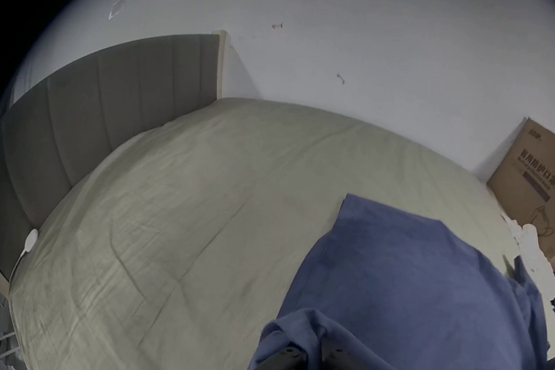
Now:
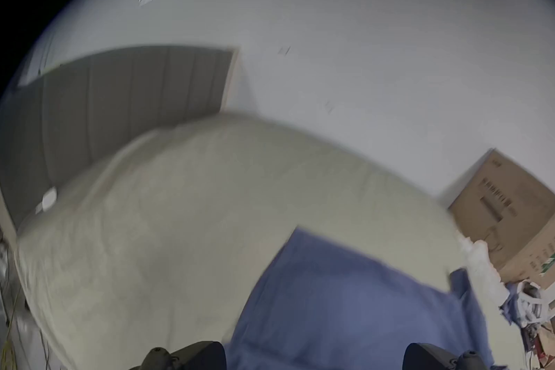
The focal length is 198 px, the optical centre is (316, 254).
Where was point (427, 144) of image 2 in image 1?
[458, 112]
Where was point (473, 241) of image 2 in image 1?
[521, 224]
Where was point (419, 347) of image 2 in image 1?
on the gripper
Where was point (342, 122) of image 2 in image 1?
[359, 92]
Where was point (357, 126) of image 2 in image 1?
[378, 95]
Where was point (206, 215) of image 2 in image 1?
[191, 237]
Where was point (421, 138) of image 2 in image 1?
[451, 105]
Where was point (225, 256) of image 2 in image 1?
[221, 305]
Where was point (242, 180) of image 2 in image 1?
[242, 175]
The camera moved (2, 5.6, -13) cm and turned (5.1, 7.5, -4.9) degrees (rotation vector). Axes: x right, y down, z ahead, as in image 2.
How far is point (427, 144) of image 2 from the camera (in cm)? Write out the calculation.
Same point in image 1: (458, 112)
Lens distortion: too large to triangulate
Estimated depth ≈ 86.1 cm
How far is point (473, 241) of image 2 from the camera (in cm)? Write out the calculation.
Same point in image 1: (521, 224)
Lens distortion: too large to triangulate
Estimated depth ≈ 79.6 cm
